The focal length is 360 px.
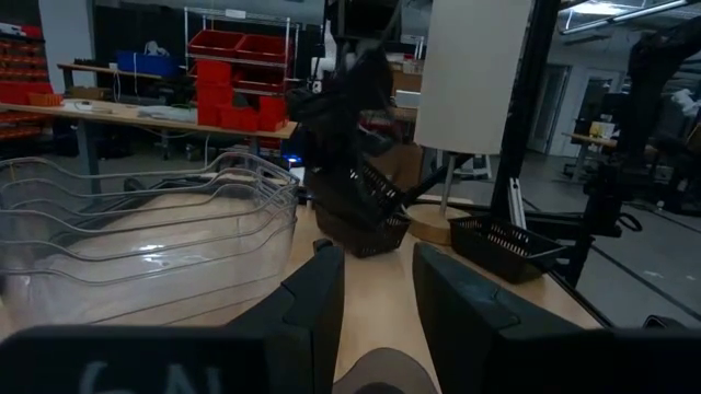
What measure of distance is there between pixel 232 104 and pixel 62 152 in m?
2.402

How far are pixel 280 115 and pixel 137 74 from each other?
1931 millimetres

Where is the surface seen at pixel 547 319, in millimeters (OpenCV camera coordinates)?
(35, 21, 63)

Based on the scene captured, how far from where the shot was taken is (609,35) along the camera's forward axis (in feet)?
15.906

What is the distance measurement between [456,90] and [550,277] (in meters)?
0.347

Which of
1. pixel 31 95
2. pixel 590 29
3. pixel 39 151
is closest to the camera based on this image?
pixel 31 95

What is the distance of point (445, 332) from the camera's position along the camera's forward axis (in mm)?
81

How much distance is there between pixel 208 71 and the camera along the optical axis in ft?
6.739

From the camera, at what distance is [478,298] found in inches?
2.77

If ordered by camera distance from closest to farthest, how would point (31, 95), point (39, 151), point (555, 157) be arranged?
1. point (31, 95)
2. point (39, 151)
3. point (555, 157)

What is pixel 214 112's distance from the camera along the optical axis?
6.935ft

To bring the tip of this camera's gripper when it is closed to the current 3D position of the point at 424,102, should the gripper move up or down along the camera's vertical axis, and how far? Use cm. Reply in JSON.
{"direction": "up", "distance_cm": 19.9}

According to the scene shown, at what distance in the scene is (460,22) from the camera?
57.6cm

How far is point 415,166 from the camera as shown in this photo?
2403 millimetres

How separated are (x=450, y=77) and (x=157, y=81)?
343.3 centimetres

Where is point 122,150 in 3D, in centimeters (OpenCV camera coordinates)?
(-227.7, -50.2, 346.6)

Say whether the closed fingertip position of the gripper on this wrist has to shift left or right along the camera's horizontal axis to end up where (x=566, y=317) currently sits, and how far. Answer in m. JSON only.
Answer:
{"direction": "right", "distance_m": 0.270}

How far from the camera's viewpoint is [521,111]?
2.320ft

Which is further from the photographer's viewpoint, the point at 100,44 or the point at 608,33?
the point at 608,33

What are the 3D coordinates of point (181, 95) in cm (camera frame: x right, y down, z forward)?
(-153.1, -94.1, 313.9)

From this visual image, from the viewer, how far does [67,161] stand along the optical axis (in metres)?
3.203

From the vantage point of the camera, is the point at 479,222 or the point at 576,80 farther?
the point at 576,80

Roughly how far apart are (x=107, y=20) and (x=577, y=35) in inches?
236.69

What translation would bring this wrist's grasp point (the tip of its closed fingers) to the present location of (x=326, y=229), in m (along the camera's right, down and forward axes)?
(-0.057, 0.031, 0.522)

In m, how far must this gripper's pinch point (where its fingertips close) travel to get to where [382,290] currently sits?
0.383

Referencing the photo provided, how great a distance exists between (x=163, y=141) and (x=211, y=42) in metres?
1.327

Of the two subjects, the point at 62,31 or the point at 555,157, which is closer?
the point at 62,31
